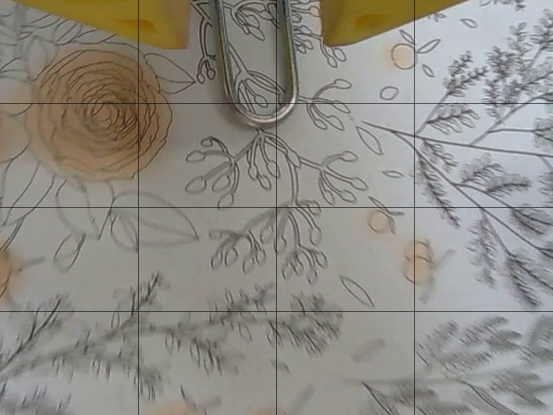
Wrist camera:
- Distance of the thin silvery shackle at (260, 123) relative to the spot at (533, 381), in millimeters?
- 125 mm
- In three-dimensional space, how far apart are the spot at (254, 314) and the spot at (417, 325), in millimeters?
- 53 mm
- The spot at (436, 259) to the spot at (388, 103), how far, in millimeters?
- 53 mm
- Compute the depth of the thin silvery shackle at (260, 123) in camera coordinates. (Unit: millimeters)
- 143 mm
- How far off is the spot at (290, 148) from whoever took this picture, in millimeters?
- 148 mm
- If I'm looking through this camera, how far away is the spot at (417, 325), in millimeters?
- 154 mm
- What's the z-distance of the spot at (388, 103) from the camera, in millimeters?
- 156 mm
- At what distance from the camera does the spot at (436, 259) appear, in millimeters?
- 157 mm
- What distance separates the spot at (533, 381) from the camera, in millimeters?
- 163 mm
